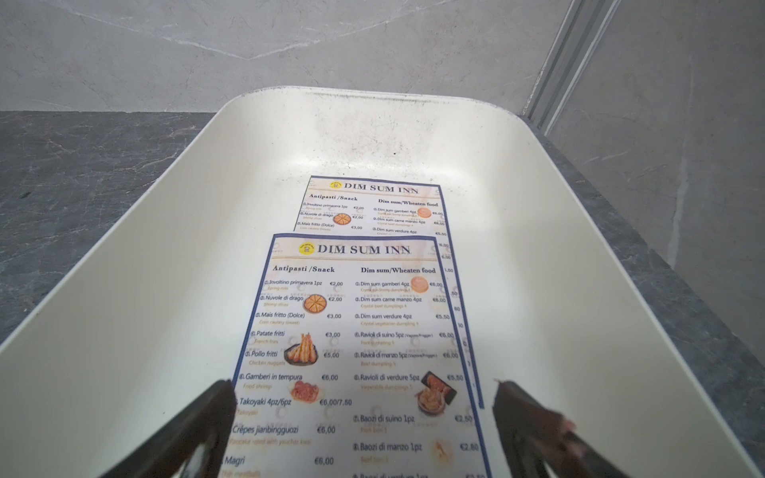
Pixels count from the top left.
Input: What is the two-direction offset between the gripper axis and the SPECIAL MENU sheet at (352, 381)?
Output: Left by 0.011 m / down by 0.054 m.
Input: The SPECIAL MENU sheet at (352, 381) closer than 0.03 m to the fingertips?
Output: No.
